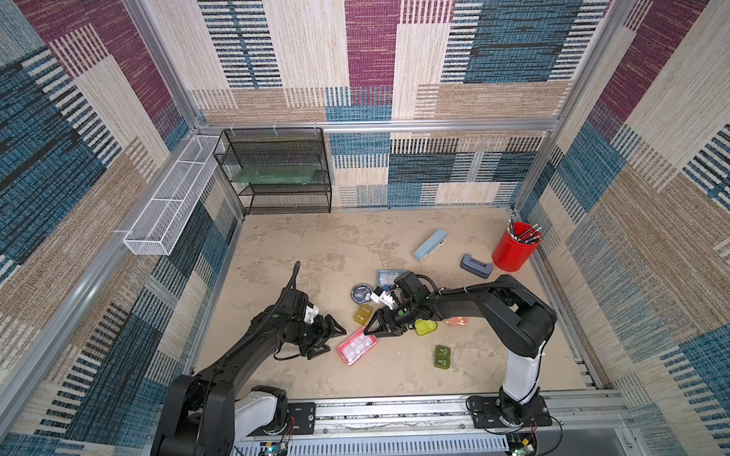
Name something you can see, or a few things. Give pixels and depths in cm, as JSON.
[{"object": "small green two-compartment pillbox", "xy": [441, 360], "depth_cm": 81.7}, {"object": "black wire mesh shelf", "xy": [274, 173], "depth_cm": 99.2}, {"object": "red pen cup", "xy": [520, 243], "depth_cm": 91.6}]
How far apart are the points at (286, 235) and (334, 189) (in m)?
0.272
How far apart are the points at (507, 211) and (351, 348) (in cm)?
86.6
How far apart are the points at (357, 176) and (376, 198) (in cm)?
14.1
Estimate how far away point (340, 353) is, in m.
0.845
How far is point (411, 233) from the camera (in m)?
1.162
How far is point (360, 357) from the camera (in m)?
0.835
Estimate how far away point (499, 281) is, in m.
0.559
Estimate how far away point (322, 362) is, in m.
0.838
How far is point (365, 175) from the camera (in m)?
1.147
